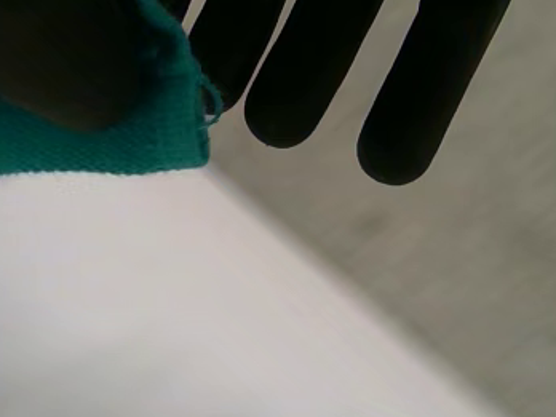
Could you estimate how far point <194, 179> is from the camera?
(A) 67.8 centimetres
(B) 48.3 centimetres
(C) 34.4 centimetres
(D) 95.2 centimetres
A

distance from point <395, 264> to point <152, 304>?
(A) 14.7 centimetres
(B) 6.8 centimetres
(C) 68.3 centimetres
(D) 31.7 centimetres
D

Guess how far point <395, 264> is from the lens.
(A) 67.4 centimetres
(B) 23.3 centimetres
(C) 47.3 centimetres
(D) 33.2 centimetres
A

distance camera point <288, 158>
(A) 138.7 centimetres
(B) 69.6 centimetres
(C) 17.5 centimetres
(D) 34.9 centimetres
B

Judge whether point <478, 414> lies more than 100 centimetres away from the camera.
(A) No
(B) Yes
A

